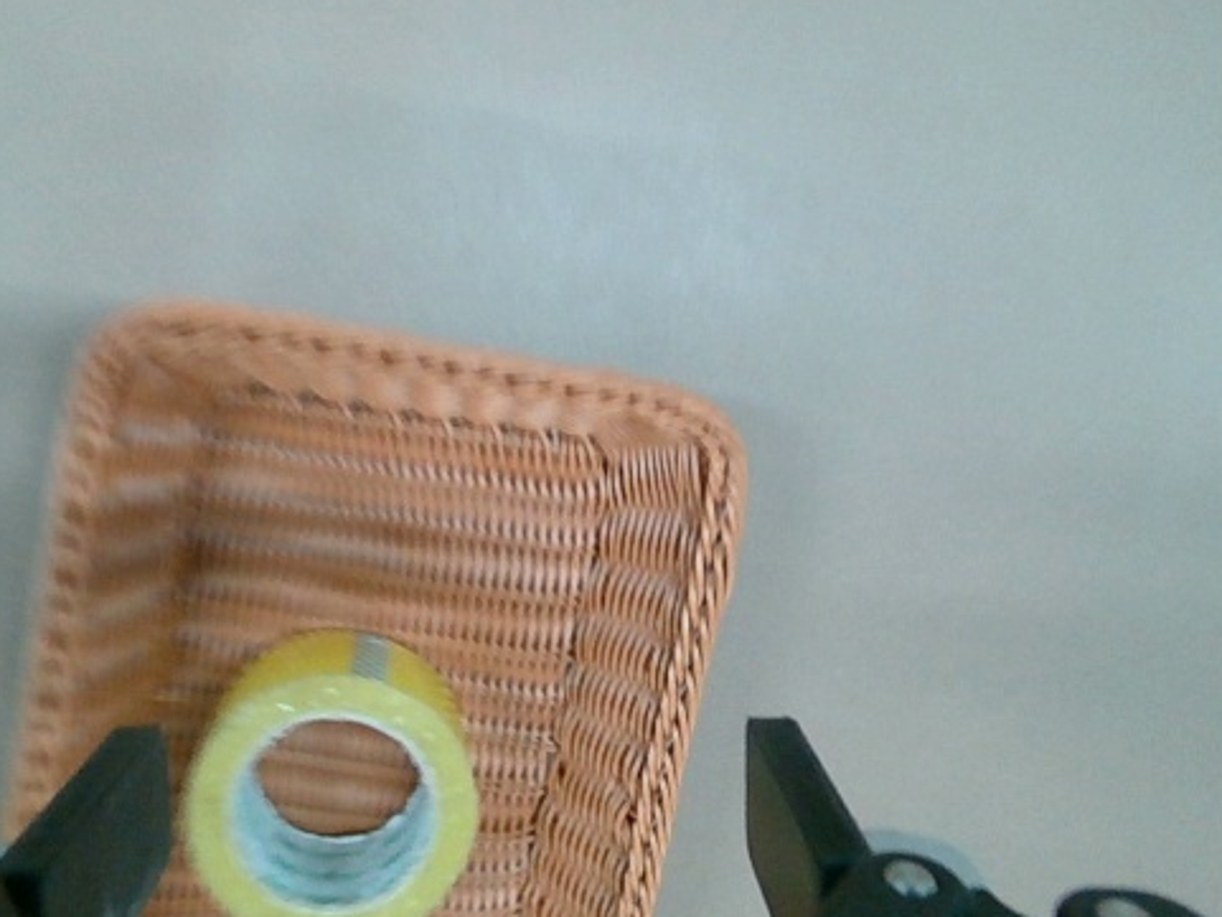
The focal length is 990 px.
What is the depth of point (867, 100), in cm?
41.9
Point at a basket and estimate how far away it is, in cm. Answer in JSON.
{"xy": [270, 478], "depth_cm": 40.6}
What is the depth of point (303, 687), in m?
0.368
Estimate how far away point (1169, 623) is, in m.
0.461
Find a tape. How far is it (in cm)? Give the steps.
Location: (308, 890)
Edge pixels: (186, 789), (473, 789)
Span in the image = 473 - 186 = 287 px
Physical span ≈ 10.8 cm
Distance = focal length * physical span / span in the image = 990 * 10.8 / 287 = 37.3 cm
